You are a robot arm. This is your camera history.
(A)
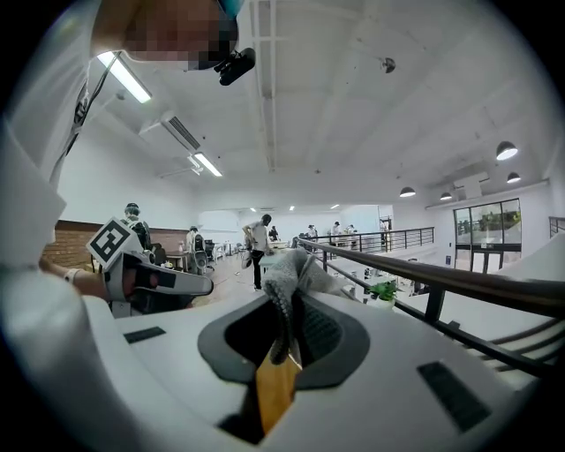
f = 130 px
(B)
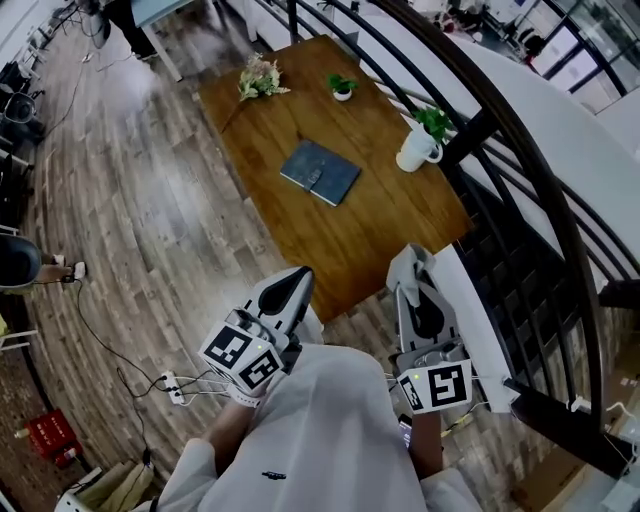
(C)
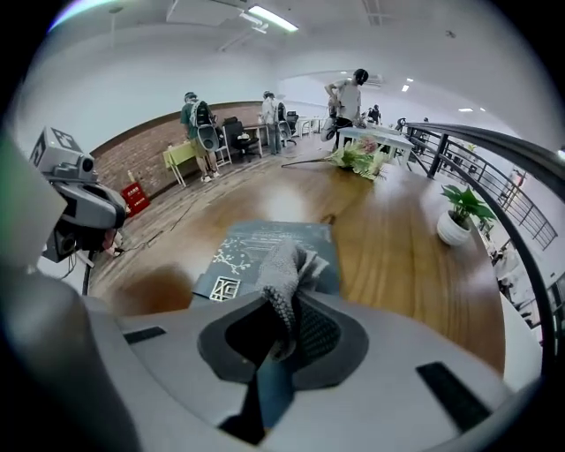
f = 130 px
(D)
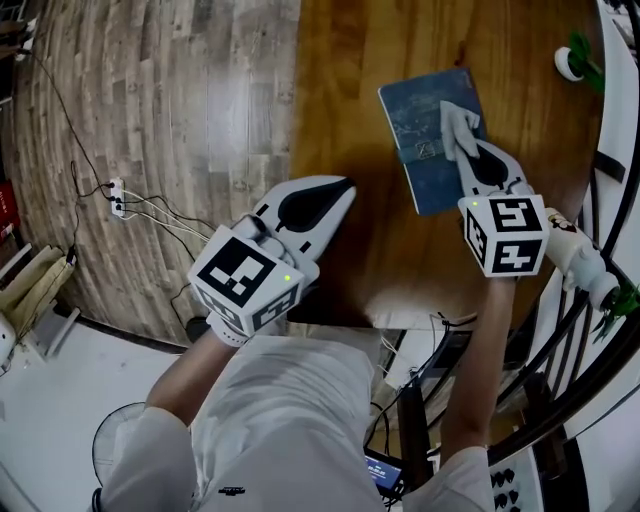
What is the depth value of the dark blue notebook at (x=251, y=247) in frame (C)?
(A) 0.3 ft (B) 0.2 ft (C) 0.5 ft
(C)

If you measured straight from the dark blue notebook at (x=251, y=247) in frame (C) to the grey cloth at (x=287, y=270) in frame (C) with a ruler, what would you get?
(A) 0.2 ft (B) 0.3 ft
(A)

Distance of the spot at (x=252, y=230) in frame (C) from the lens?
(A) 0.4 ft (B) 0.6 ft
(B)

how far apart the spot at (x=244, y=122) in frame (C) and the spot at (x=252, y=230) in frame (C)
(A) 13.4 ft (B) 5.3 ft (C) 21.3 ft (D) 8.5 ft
(A)

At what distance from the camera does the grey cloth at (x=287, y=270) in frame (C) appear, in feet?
0.3 ft

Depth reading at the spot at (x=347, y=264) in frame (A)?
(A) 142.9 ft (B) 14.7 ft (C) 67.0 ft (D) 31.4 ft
(B)

